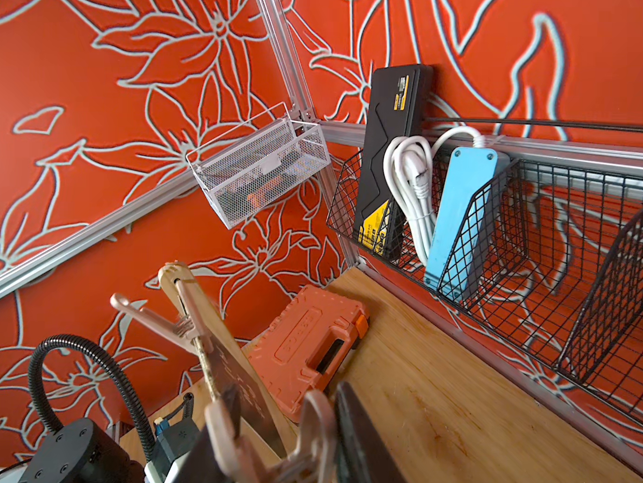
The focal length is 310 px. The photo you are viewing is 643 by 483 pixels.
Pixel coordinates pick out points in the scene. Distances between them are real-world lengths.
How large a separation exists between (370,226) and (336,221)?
41.0 centimetres

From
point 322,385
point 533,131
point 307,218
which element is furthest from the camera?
point 307,218

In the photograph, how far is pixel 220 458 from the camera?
68mm

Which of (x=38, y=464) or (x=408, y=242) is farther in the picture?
(x=408, y=242)

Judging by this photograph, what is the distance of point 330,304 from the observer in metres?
0.760

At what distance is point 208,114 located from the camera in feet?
2.094

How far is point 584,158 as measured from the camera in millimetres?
314

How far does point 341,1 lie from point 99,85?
17.73 inches

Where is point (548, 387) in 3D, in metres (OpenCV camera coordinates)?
(0.364, 0.218, 0.567)

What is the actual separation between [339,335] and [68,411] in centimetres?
64.6

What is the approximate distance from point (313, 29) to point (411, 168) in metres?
0.373

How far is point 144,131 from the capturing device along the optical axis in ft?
1.919

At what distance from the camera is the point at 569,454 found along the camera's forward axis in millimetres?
490

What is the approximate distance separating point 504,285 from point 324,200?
1.538 feet

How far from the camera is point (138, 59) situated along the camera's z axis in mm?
542

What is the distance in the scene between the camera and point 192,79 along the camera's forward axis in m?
0.602

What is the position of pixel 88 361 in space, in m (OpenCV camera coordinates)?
(-0.531, 0.254, 0.675)

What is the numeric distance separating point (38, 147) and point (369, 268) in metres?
0.791

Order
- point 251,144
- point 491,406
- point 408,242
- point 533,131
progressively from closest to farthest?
point 533,131, point 408,242, point 491,406, point 251,144

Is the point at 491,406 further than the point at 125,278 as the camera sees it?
No

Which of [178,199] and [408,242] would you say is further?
[178,199]

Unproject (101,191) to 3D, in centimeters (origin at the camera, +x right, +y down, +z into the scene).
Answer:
(-44.3, -9.4, 57.9)

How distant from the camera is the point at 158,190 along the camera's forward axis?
62.5cm
